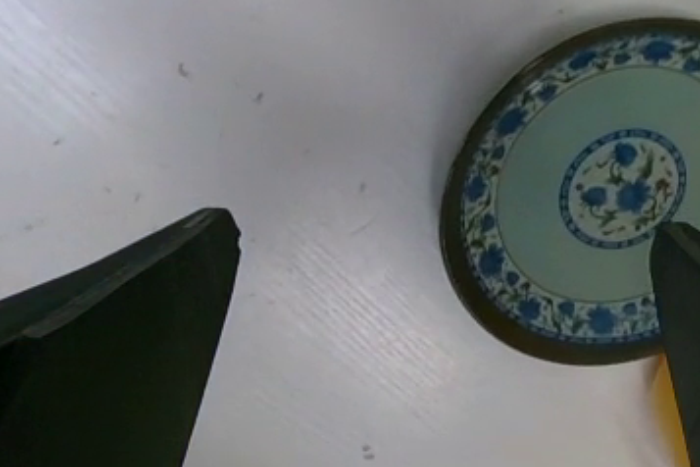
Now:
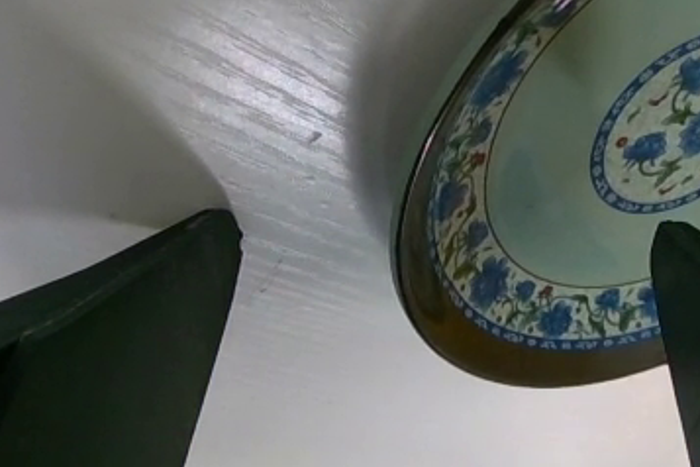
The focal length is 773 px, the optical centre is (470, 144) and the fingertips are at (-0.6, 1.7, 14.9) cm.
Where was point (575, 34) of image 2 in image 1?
[555, 109]
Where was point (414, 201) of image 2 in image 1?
[455, 176]
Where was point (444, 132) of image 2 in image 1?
[477, 139]
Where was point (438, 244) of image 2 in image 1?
[465, 215]
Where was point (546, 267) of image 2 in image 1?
[527, 265]
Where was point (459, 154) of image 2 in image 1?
[485, 161]
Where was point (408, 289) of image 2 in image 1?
[444, 238]
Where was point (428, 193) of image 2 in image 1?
[464, 175]
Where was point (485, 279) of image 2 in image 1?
[489, 257]
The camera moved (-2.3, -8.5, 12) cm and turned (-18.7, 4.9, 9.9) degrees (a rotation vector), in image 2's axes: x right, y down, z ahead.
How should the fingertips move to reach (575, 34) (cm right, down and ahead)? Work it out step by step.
In image 1: (555, 109)
Lens distortion: small
Without the rotation = (555, 109) rotated by (18.7, -4.9, -9.9) degrees = (461, -165)
Parallax in y = -165 − 34 = -199 px
Pixels from centre = -165 − 144 = -309 px
Depth = (focal length × move down − pixels from centre × move ahead) ÷ parallax = (773 × (-8.5) − (-309) × 12) ÷ (-199) = (-6570.5 − (-3708)) ÷ (-199) = -2862.5 ÷ (-199) = 14.4 cm
Right of the camera = (x − centre x) × depth ÷ focal length = (575 − 470) × 14.4 ÷ 773 = 2.0 cm
Down from the camera = (y − centre y) × depth ÷ focal length = (34 − 144) × 14.4 ÷ 773 = -2.0 cm
Offset = (right, down, depth) − fingertips = (2.0, -2.0, 14.4) − (-0.6, 1.7, 14.9) = (2.6, -3.7, -0.5) cm
Would the fingertips close on that exact spot? no
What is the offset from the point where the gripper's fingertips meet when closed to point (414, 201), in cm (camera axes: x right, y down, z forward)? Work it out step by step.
In image 1: (455, 176)
Lens distortion: small
Without the rotation = (455, 176) rotated by (18.7, -4.9, -9.9) degrees = (370, -74)
Parallax in y = -74 − 201 = -275 px
Pixels from centre = -74 − 144 = -218 px
Depth = (focal length × move down − pixels from centre × move ahead) ÷ parallax = (773 × (-8.5) − (-218) × 12) ÷ (-275) = (-6570.5 − (-2616)) ÷ (-275) = -3954.5 ÷ (-275) = 14.4 cm
Right of the camera = (x − centre x) × depth ÷ focal length = (414 − 470) × 14.4 ÷ 773 = -1.0 cm
Down from the camera = (y − centre y) × depth ÷ focal length = (201 − 144) × 14.4 ÷ 773 = 1.1 cm
Offset = (right, down, depth) − fingertips = (-1.0, 1.1, 14.4) − (-0.6, 1.7, 14.9) = (-0.4, -0.6, -0.5) cm
Would the fingertips close on that exact spot? yes
